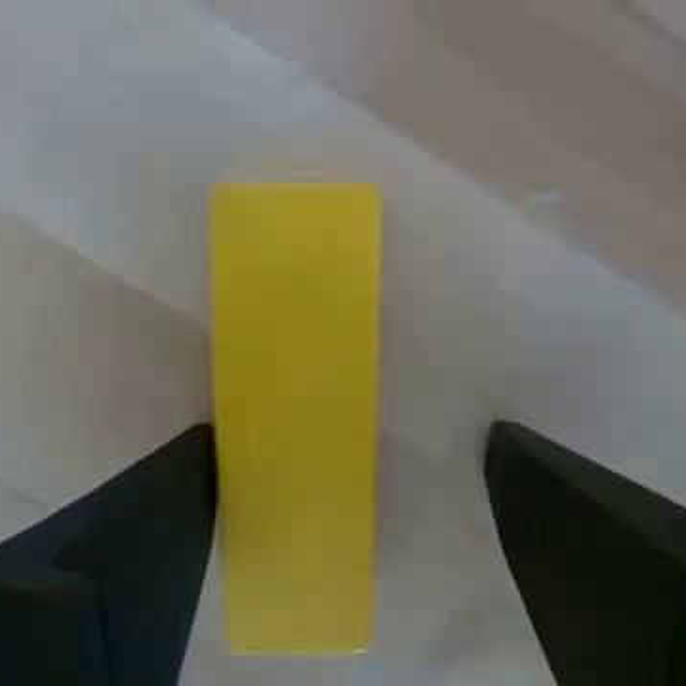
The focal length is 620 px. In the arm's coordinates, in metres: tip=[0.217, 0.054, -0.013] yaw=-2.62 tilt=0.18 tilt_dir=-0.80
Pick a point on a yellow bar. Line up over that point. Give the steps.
Yellow bar: at (296, 410)
Spot straight below the gripper: (355, 450)
Offset right in the image: about -0.009 m
Offset up in the image: about 0.012 m
Image right, in the arm's axes = (cos(yaw), sin(yaw)) = (cos(-2.62), sin(-2.62)) = (-0.867, -0.498)
Image up, in the arm's axes = (-sin(yaw), cos(yaw)) = (0.498, -0.867)
Move = offset right * image right + offset up * image up = -0.009 * (-0.867, -0.498) + 0.012 * (0.498, -0.867) = (0.014, -0.006) m
Target = tip + move = (0.217, 0.054) + (0.014, -0.006) = (0.231, 0.048) m
Distance to move = sqrt(0.014^2 + (-0.006)^2) = 0.015 m
Lined up already (within 0.02 m)? 0.015 < 0.02, so yes
